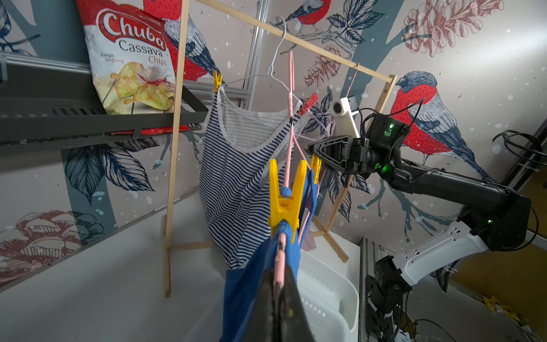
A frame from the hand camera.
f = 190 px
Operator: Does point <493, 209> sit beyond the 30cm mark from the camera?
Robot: Yes
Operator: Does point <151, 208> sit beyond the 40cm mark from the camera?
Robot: Yes
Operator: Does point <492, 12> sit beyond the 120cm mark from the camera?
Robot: No
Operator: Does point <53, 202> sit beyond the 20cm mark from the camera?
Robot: Yes
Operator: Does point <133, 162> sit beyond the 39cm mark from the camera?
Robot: Yes
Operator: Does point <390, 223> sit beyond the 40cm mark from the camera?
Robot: Yes
